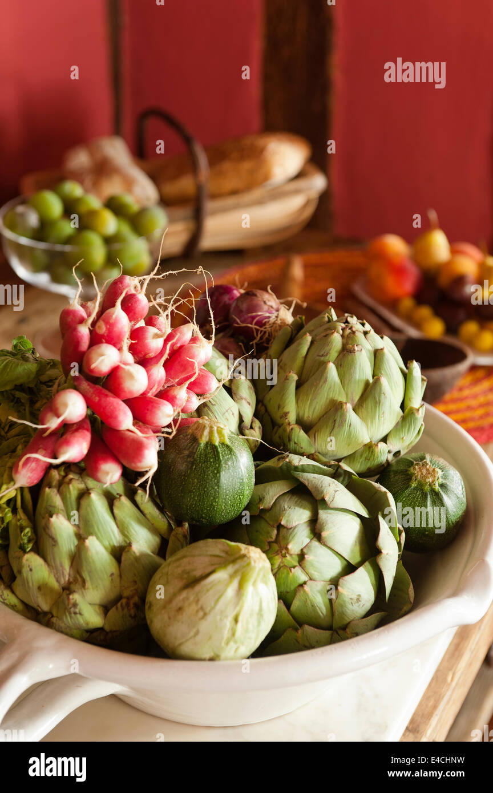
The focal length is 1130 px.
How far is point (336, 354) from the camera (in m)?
0.746
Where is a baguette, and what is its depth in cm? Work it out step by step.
Location: (233, 166)
Opposite edges: (155, 182), (311, 150)
Size in pixels = √((311 - 155)² + (182 - 150)²) = 159 px
Physical size ≈ 20.3 cm
Depth = focal length · physical size / size in pixels = 1130 · 20.3 / 159 = 144.3 cm
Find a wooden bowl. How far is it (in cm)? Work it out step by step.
Location: (436, 361)
Opposite edges: (391, 334), (461, 376)
Size in pixels = √((461 - 391)² + (376 - 334)²) = 82 px
Physical size ≈ 7.3 cm
Depth = focal length · physical size / size in pixels = 1130 · 7.3 / 82 = 100.6 cm
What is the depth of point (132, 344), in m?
0.682
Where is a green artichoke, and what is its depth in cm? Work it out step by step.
Location: (325, 551)
Opposite edges: (289, 454), (356, 635)
Size in pixels = √((356 - 289)² + (635 - 454)²) = 193 px
Physical size ≈ 11.8 cm
Depth = focal length · physical size / size in pixels = 1130 · 11.8 / 193 = 69.1 cm
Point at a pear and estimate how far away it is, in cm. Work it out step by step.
Location: (431, 246)
Opposite edges: (429, 272), (433, 209)
Size in pixels = √((433 - 429)² + (272 - 209)²) = 63 px
Physical size ≈ 7.2 cm
Depth = focal length · physical size / size in pixels = 1130 · 7.2 / 63 = 129.1 cm
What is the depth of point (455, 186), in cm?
171.6
